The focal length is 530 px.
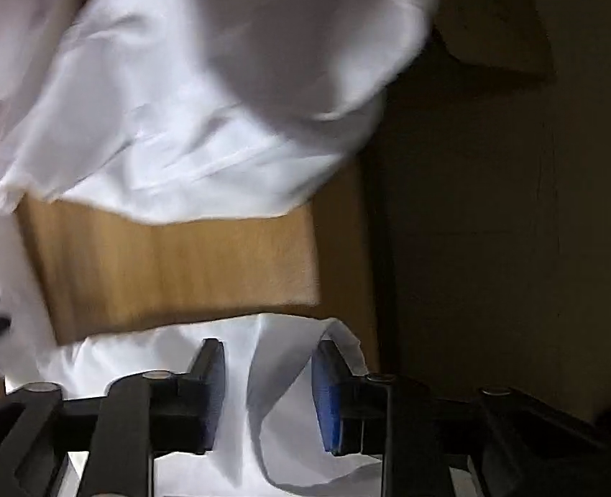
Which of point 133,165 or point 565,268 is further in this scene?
point 565,268

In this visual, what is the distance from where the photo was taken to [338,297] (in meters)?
0.175

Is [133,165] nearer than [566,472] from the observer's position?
No

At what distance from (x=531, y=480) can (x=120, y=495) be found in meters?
0.059

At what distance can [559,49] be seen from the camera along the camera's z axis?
2.673ft

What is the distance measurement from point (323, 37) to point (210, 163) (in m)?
0.047

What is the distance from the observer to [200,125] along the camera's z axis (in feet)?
0.429

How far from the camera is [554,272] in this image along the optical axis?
90.0 cm

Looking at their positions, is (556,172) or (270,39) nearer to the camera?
(270,39)

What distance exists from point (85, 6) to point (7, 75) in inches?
2.61

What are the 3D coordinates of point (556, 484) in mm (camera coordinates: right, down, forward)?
(38, 35, 67)

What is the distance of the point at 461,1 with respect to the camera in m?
0.595

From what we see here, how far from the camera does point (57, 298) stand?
437mm

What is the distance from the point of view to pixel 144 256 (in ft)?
0.889

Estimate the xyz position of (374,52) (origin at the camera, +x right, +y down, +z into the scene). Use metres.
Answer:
(0.016, -0.045, 0.117)

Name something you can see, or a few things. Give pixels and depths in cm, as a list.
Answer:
- white shirt (210, 52): 11.4 cm
- table (167, 260): 25.0 cm

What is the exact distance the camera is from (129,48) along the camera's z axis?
0.173m

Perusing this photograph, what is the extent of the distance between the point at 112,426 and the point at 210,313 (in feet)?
0.469
